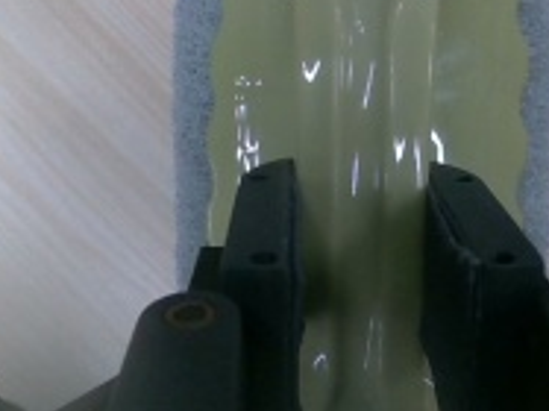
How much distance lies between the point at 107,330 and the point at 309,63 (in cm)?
18.9

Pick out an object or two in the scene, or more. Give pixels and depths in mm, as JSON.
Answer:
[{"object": "sponge", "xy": [368, 89], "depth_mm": 93}]

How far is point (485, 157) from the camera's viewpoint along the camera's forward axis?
11.6 centimetres

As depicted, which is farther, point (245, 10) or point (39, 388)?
point (39, 388)

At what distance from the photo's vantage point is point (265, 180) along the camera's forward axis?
95mm

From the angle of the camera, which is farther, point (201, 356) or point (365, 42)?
point (365, 42)

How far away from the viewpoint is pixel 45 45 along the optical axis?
23.0 cm

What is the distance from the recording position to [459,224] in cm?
8.3

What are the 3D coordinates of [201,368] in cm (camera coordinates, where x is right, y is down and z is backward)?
(-0.7, 1.6, -6.4)

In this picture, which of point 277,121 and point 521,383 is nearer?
point 521,383

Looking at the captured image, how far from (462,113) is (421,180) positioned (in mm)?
24

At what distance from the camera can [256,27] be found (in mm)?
109

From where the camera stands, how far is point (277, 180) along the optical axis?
0.312ft

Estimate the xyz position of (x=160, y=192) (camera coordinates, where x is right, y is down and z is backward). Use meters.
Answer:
(-0.042, -0.005, -0.240)

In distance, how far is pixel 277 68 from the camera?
0.11 meters

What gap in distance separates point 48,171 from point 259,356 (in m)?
0.18

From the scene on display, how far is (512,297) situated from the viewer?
0.08m

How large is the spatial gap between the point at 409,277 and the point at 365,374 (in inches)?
0.63
